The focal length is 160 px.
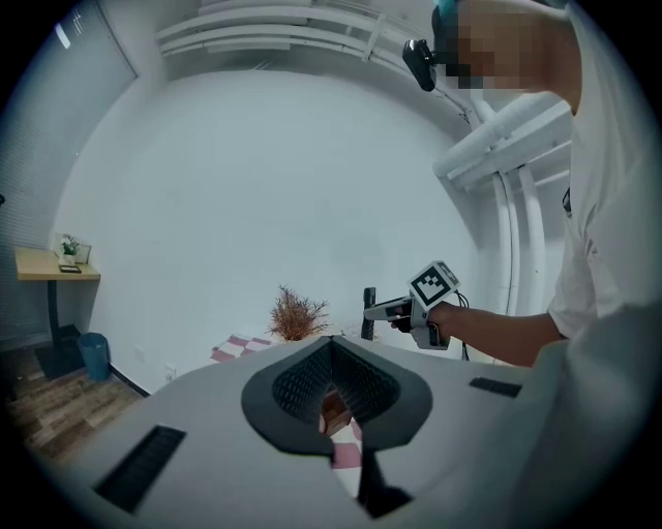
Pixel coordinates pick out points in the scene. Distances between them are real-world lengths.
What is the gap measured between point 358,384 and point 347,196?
77.8 centimetres

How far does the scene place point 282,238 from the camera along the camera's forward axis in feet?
2.186

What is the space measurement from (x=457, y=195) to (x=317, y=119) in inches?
44.54

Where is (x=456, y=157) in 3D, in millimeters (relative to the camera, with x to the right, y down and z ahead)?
(806, -667, 713)

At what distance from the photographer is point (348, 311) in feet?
2.301

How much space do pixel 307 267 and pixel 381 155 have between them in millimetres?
794

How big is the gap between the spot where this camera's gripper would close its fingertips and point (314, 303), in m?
0.577

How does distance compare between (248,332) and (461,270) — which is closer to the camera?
(248,332)

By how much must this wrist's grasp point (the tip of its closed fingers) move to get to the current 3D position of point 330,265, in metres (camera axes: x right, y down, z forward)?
(-0.003, -0.042, 0.589)

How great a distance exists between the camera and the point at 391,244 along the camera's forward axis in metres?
0.772

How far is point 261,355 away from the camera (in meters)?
0.078

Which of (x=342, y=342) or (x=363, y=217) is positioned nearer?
(x=342, y=342)

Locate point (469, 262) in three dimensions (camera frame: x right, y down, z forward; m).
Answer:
(1.016, 0.003, 0.914)

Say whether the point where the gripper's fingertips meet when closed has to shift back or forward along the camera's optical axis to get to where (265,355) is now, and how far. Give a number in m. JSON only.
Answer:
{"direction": "back", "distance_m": 0.031}

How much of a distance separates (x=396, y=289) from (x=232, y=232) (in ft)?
2.737

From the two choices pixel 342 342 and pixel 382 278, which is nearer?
pixel 342 342

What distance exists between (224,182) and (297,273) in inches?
22.52

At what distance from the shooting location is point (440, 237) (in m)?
0.855

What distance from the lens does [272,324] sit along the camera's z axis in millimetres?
610

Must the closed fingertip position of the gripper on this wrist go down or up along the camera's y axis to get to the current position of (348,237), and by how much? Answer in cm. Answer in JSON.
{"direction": "up", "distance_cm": 17.4}

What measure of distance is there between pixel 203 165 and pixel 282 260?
2.226 ft

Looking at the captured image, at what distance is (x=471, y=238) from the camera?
0.942 meters

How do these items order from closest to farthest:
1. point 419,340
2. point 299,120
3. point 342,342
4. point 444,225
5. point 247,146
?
point 342,342 → point 419,340 → point 247,146 → point 299,120 → point 444,225

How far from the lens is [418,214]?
2.722 feet

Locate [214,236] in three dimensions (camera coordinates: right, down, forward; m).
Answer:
(-0.515, -0.119, 0.606)

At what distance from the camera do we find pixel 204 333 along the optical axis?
565 millimetres

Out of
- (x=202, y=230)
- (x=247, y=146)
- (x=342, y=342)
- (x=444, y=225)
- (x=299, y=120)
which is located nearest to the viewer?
(x=342, y=342)
